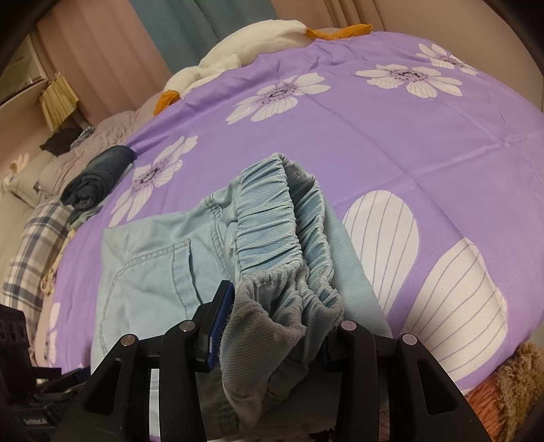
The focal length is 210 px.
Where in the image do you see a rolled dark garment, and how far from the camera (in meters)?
(99, 175), 0.388 meters

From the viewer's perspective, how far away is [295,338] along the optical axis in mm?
73

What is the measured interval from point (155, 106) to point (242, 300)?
868mm

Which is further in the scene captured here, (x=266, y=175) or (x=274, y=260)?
(x=266, y=175)

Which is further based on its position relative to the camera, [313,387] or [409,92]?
[409,92]

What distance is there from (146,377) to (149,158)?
21.88 inches

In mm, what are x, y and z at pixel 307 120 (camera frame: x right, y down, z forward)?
(49, -156, 257)

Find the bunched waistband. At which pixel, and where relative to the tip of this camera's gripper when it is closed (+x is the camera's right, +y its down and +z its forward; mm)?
[282,245], offset (4, -30, -27)

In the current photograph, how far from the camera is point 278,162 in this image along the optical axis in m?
0.121

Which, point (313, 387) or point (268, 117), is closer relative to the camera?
point (313, 387)

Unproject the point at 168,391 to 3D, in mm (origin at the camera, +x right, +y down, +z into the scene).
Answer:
(-29, 45, 42)

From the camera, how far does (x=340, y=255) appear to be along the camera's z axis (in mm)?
122

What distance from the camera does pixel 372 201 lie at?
5.48 inches

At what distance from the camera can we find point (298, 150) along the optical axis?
21.6 cm

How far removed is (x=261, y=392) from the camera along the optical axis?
0.076 metres

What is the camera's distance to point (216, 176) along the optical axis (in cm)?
24.8

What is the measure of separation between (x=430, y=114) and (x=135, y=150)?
2.420 ft

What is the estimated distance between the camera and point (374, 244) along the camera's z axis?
12.0 cm

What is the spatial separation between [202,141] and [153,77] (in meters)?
1.243
